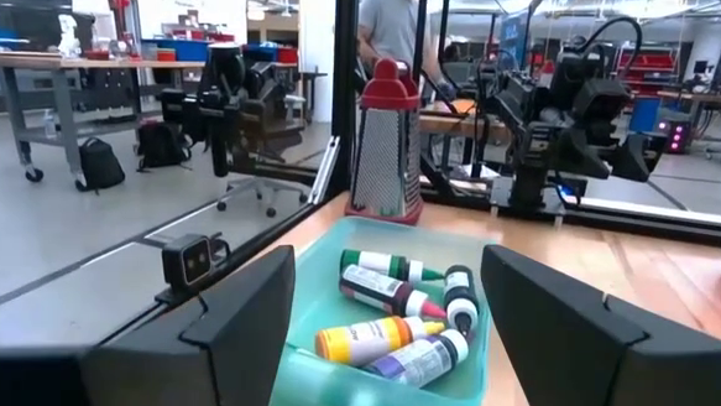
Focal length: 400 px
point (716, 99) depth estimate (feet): 15.3
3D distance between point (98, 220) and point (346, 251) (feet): 8.7
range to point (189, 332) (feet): 0.2
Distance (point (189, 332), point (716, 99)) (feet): 20.8
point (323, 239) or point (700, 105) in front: point (323, 239)
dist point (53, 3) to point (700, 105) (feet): 22.9
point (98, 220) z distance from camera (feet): 8.3
